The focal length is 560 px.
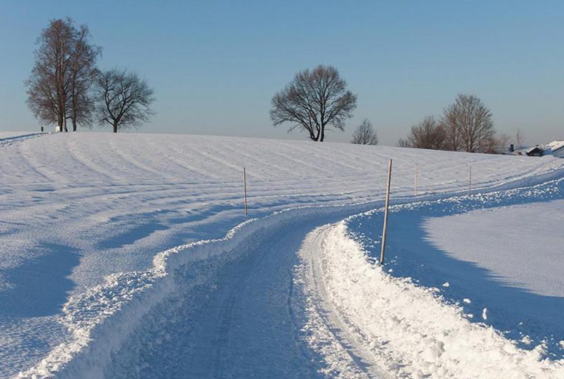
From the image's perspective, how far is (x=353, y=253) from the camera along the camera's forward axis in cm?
1270

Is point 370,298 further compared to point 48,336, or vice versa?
point 370,298

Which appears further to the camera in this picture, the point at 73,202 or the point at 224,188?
the point at 224,188

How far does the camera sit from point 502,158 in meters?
55.6

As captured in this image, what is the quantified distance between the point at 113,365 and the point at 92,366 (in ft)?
1.41

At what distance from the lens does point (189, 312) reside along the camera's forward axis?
8.60m

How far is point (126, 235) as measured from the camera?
14456mm

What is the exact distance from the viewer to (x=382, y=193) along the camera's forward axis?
31507mm

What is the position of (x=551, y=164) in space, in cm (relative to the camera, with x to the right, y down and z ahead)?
(2452, -228, 4959)

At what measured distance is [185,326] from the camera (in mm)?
7917

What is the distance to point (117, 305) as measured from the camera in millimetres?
7775

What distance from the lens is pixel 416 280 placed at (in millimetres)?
9467

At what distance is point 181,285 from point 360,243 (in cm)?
533

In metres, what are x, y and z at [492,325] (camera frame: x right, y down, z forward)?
(2.55, 1.66, 6.59)

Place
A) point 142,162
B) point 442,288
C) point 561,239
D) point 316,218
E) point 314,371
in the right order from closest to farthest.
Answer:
point 314,371, point 442,288, point 561,239, point 316,218, point 142,162

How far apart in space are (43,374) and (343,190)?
26.9m

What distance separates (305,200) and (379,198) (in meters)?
4.76

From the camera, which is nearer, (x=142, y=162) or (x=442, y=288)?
(x=442, y=288)

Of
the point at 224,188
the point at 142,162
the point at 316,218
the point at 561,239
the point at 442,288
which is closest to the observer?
the point at 442,288

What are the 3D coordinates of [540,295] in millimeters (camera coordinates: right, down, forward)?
(4546, 1869, 9502)

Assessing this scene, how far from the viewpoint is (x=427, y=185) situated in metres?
35.7

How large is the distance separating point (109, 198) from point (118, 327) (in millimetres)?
15490

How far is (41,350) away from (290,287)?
16.7 ft
